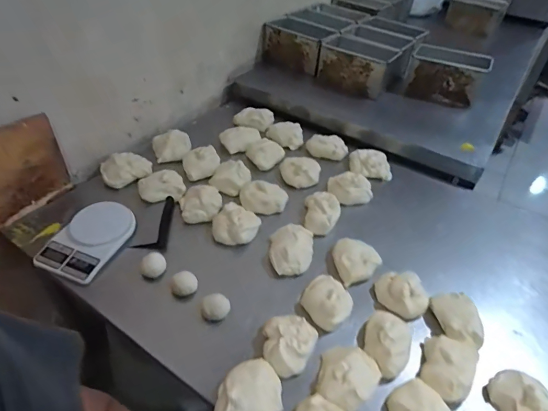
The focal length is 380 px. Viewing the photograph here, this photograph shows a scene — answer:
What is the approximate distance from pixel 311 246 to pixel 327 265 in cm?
6.0

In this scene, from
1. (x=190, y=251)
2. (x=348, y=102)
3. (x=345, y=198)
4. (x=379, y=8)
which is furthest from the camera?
(x=379, y=8)

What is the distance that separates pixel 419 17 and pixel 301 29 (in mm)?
789

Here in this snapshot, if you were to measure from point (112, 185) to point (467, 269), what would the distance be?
962 millimetres

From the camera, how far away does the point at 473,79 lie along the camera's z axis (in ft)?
4.306

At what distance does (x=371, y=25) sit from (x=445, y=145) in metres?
0.616

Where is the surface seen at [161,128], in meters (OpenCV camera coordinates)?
(-0.394, -0.271, 1.323)

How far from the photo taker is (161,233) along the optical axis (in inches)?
36.16

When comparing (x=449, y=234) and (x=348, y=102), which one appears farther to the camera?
(x=348, y=102)

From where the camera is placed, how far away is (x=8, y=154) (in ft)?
3.018

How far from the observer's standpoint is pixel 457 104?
1379 mm

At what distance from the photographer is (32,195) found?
1.007m

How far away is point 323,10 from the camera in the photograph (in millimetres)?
1757

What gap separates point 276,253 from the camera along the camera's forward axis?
85.7cm

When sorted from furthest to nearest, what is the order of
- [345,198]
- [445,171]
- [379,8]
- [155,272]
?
[379,8] > [445,171] > [345,198] > [155,272]

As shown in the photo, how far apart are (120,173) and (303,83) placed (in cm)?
79.1

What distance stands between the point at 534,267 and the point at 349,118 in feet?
2.604

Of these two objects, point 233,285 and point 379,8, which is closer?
point 233,285

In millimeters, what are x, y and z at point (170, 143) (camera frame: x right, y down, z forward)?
(-313, -187, 1136)

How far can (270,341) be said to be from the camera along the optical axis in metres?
0.700

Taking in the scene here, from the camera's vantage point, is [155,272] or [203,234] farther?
[203,234]

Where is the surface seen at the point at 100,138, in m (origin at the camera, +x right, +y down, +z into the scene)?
(-0.547, -0.212, 1.189)

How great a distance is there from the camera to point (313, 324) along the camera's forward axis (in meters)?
0.752
